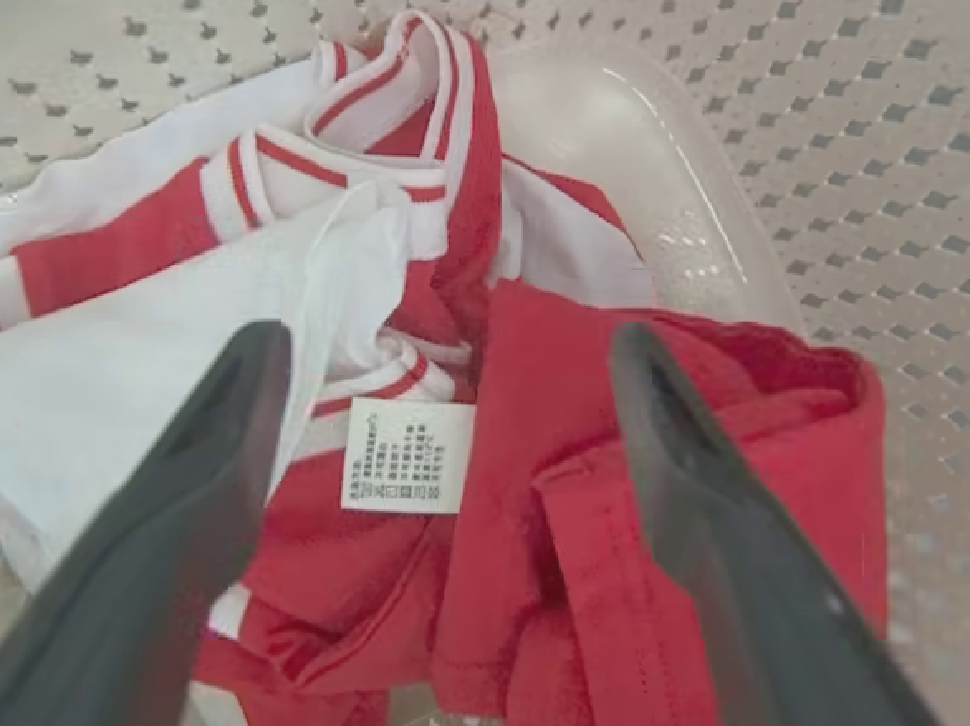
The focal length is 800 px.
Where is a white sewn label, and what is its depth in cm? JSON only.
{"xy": [408, 450], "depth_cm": 19.9}
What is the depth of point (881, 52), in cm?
18.9
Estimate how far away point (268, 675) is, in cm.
19.8
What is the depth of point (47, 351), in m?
0.206
